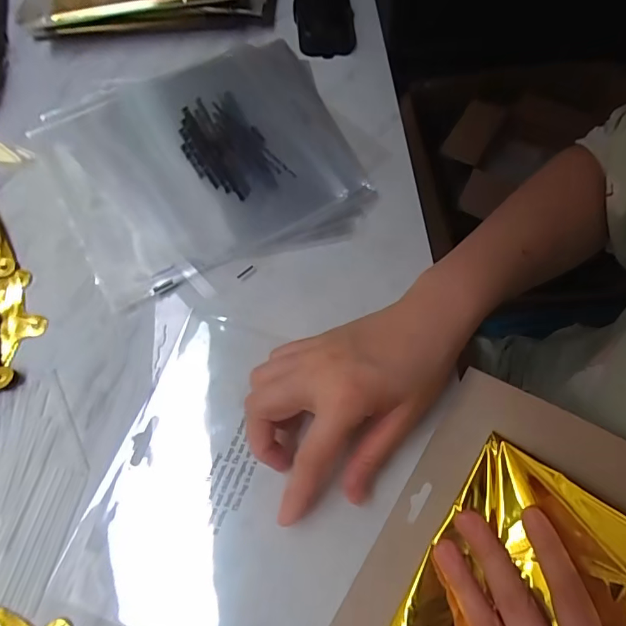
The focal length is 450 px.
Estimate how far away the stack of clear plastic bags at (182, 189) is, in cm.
37.3
